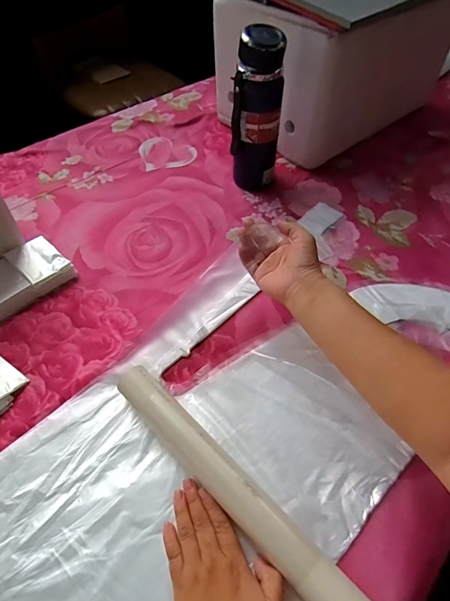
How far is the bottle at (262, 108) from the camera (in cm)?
62.0
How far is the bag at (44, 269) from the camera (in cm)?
57.0
